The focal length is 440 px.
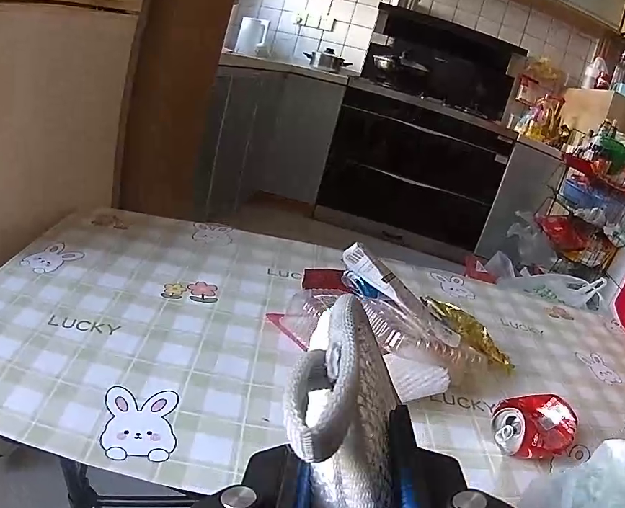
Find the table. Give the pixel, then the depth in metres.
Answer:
(103, 327), 0.485 metres

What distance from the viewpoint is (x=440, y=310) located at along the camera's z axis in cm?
55.4

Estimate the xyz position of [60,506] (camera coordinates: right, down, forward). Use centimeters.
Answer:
(-52.3, 48.3, 67.7)

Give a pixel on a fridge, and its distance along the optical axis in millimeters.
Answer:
[31,111], 600 millimeters

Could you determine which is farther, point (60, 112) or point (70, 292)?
point (60, 112)

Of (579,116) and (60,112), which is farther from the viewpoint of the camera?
(579,116)

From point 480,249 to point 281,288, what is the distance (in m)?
1.892

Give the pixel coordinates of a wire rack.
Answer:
[593,205]

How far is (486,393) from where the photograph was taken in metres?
0.527

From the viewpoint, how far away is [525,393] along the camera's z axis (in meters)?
0.543

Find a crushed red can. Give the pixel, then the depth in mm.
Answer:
(535,424), 405 mm

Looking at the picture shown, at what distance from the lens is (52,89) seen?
0.632 metres

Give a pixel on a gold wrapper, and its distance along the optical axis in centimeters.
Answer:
(471, 331), 52.6 centimeters

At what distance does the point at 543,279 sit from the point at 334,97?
1.355m

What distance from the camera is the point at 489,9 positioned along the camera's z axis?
2.334m

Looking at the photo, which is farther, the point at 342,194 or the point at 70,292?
the point at 342,194

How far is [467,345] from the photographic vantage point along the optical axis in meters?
0.507

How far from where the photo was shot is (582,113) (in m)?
1.984

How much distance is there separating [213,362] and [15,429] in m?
0.231

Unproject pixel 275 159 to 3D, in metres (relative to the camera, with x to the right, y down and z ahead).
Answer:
(-0.204, -0.516, 2.385)

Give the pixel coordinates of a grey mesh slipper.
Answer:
[355, 435]

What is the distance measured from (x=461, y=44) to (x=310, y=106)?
3.349ft

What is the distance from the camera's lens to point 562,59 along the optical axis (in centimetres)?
232.5
